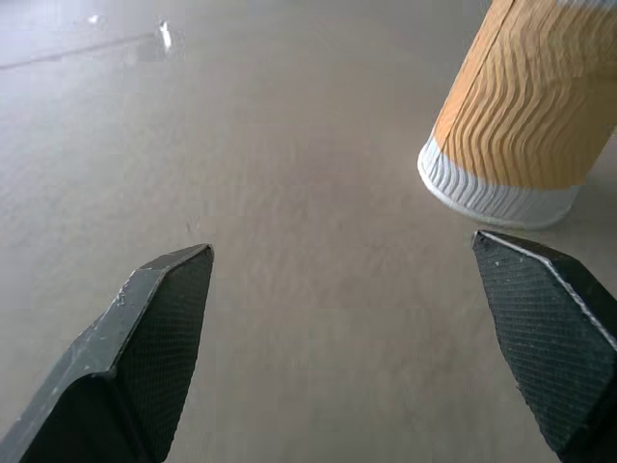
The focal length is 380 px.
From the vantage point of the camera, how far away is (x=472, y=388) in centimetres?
11.4

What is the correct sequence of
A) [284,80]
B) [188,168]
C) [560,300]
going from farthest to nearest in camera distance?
[284,80] → [188,168] → [560,300]

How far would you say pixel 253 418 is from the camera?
0.342 feet

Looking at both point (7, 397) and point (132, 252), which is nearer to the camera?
point (7, 397)

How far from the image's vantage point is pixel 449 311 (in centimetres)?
13.3

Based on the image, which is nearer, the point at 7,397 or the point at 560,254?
the point at 560,254

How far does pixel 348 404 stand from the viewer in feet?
0.360

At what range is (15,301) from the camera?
127 mm

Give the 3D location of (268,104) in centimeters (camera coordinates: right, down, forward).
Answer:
(-2.3, -7.6, 22.0)

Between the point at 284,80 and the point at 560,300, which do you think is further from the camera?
the point at 284,80

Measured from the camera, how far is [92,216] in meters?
0.155

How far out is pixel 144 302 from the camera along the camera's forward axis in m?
0.067

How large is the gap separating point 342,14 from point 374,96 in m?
0.141

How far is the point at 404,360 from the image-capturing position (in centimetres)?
12.0

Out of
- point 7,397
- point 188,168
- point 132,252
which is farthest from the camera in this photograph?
point 188,168

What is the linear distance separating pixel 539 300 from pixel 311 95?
0.190 metres

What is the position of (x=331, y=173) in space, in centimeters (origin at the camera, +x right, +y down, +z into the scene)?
(1.1, -2.9, 18.2)

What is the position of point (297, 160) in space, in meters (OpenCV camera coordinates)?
(-0.005, -0.036, 0.186)

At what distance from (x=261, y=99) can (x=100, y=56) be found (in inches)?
4.80

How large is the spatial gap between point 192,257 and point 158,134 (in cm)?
13.1

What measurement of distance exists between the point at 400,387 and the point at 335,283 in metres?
0.042

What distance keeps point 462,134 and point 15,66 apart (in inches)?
10.58

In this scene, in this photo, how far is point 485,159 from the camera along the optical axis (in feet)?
0.500
